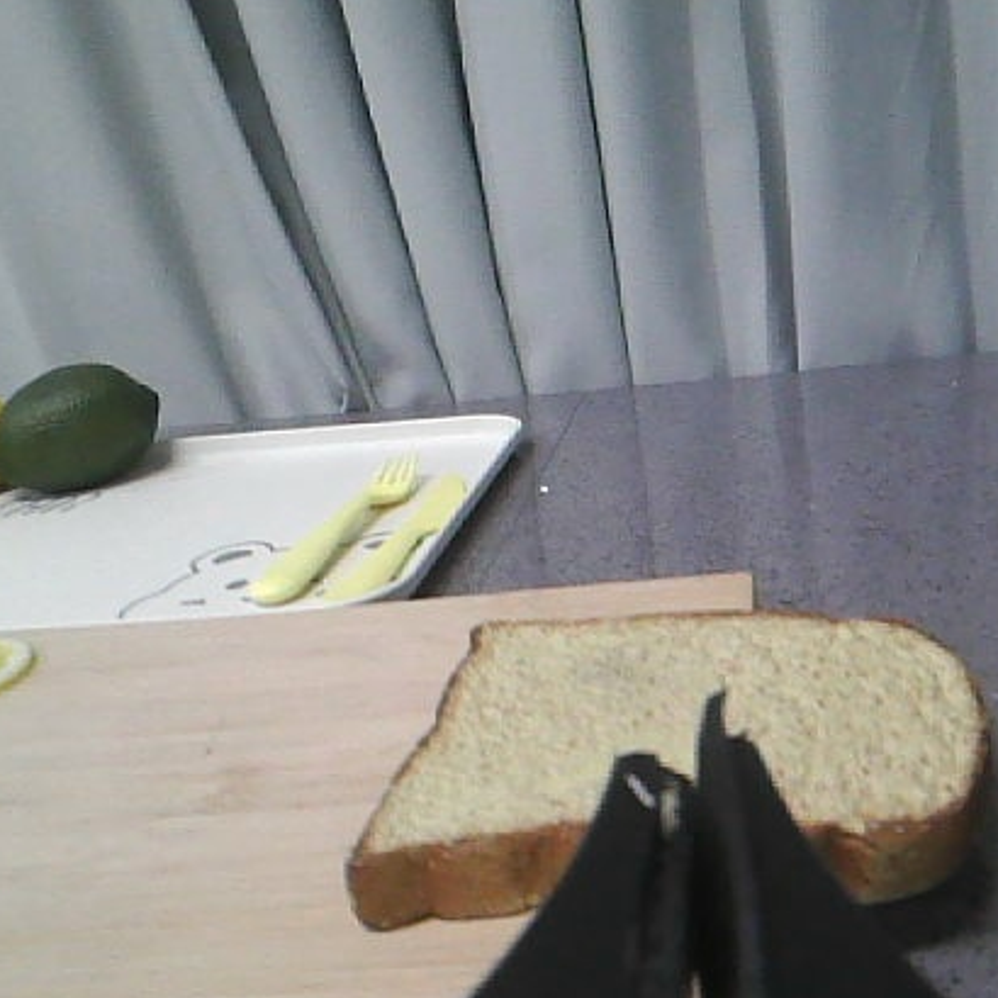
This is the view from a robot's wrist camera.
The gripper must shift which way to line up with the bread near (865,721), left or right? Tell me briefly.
The bread near (865,721) lies to the gripper's right.

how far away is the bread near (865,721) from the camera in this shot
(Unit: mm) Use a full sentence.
The range from the camera to the bread near (865,721) is 289 millimeters.

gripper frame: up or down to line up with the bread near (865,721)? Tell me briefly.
It's down in the gripper's frame.

